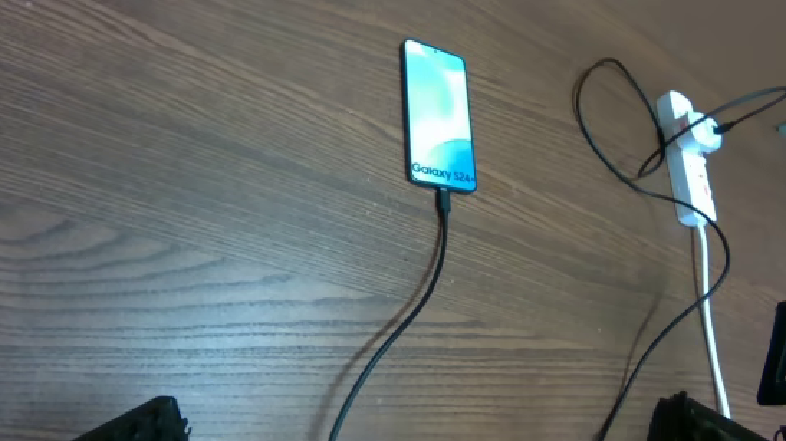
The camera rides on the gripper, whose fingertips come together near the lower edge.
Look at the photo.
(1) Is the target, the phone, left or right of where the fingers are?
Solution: Right
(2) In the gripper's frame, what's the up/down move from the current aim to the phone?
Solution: Up: 28 mm
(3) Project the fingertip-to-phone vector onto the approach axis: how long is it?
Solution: 429 mm
